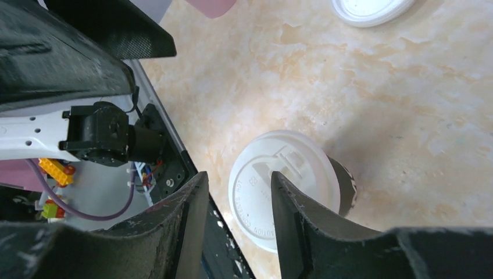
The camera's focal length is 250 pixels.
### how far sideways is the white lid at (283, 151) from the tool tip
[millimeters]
29 mm to the right, approximately.

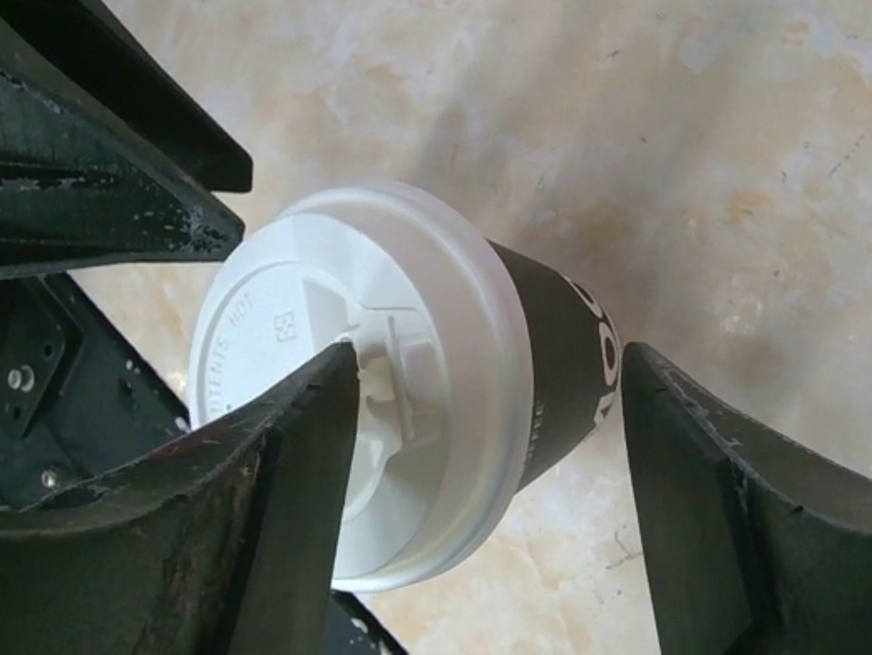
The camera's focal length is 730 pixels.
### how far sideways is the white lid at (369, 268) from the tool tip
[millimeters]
25 mm to the left, approximately.

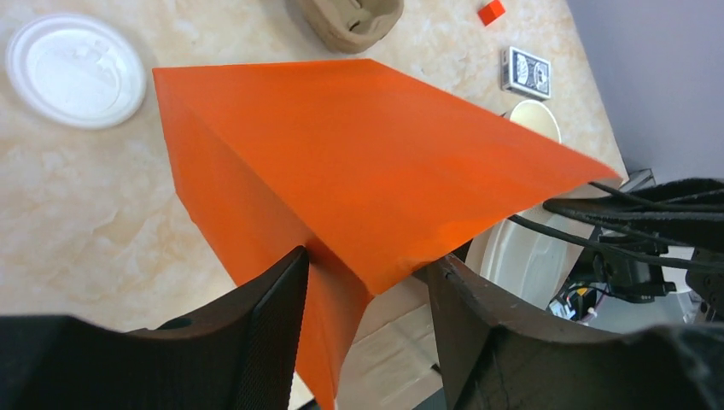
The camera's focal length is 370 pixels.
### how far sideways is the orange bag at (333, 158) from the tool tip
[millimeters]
17 mm to the left, approximately.

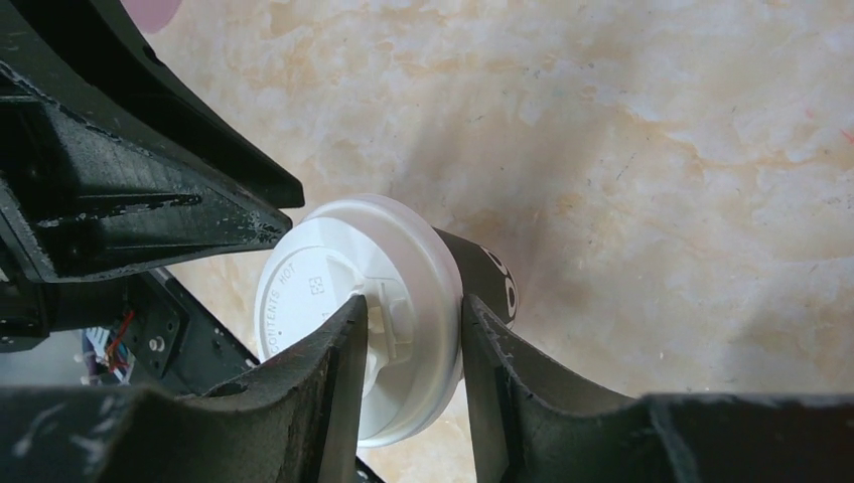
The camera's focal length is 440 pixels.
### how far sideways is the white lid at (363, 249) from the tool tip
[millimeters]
17 mm to the left, approximately.

